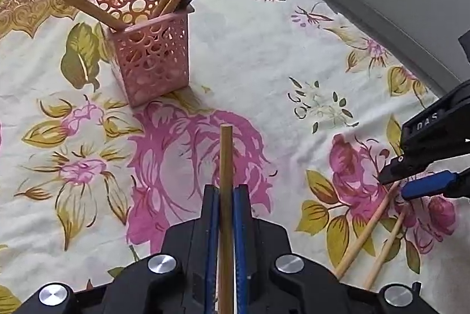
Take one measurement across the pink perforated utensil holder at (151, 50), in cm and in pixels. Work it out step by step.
True span ≈ 7.0 cm
Edge pixels: (110, 50), (187, 25)
Apparent span = √((187 − 110)² + (50 − 25)²) = 81 px
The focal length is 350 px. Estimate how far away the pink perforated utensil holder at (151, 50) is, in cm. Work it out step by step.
Depth = focal length × true span ÷ apparent span = 350 × 7.0 ÷ 81 = 30.2 cm
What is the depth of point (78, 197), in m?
0.28
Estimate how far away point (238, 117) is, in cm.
34.2
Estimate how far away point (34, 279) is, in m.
0.23
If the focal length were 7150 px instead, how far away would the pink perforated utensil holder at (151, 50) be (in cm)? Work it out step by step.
Depth = focal length × true span ÷ apparent span = 7150 × 7.0 ÷ 81 = 617.9 cm
